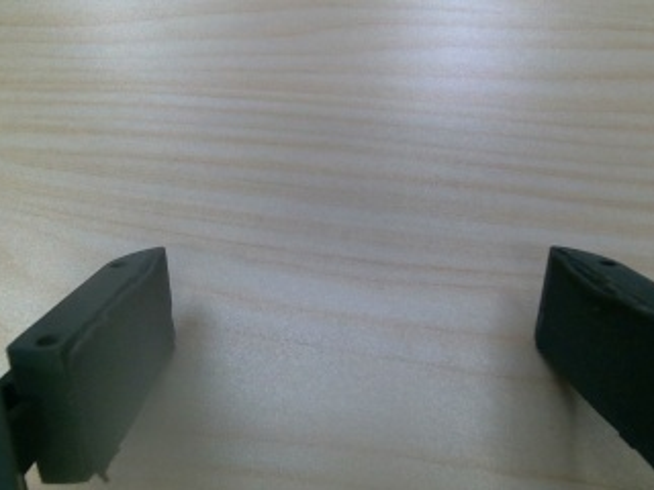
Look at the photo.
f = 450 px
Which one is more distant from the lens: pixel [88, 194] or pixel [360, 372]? The farther one is pixel [88, 194].
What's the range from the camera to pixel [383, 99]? About 13.7cm from the camera.
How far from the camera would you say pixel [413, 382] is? That's 9.8cm.
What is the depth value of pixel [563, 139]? It's 13.1cm away.
